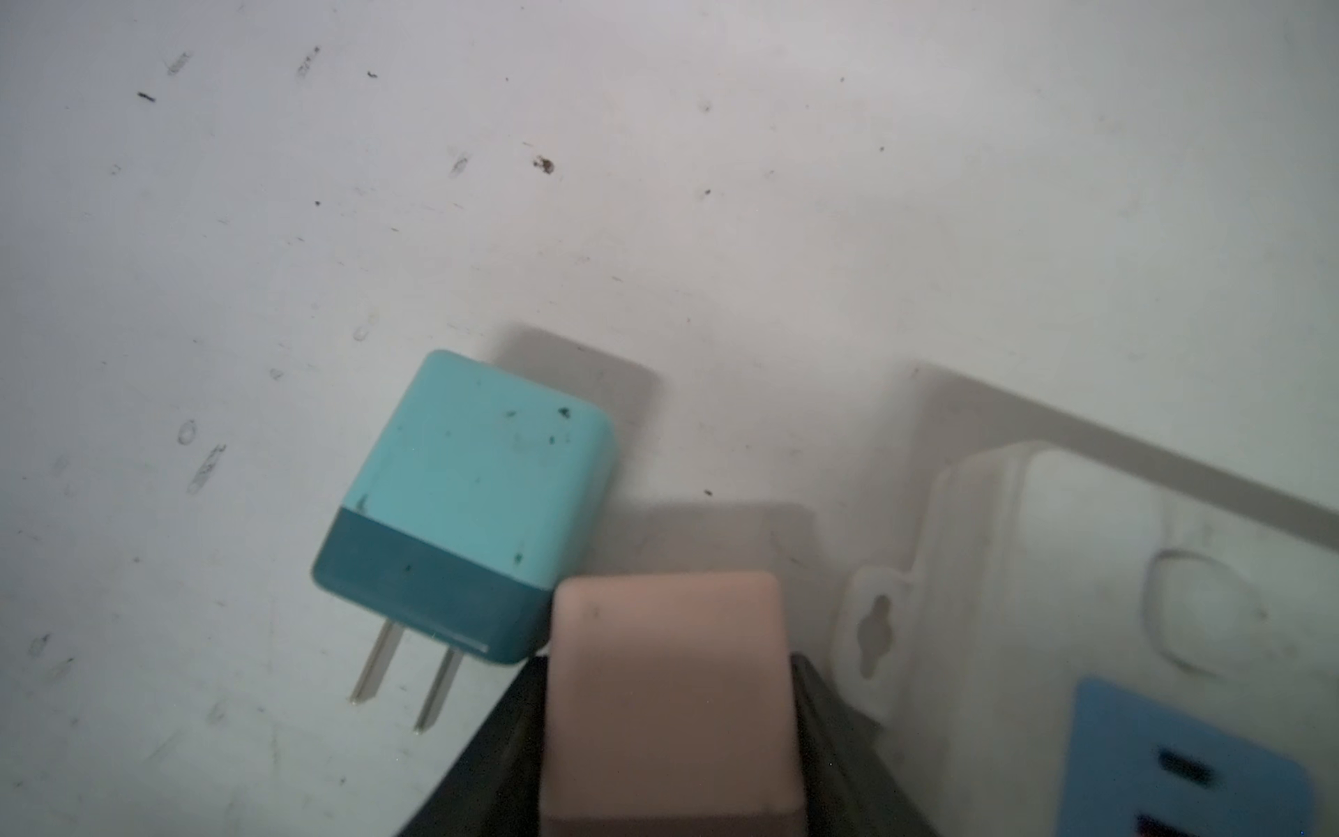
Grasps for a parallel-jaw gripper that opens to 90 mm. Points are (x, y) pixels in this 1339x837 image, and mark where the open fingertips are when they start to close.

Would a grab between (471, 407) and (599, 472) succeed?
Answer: No

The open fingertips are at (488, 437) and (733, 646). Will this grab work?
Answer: No

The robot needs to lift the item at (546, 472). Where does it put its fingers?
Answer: [[332, 440], [679, 603]]

